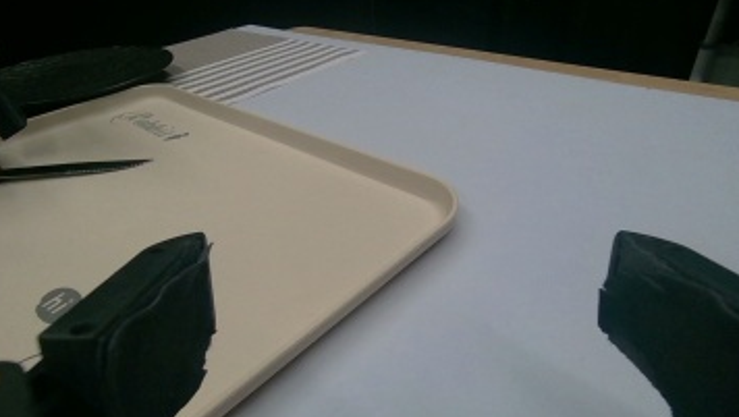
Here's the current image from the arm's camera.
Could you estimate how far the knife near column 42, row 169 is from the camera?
approx. 32.3 cm
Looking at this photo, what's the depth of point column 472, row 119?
approx. 36.9 cm
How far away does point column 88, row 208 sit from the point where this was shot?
approx. 28.1 cm
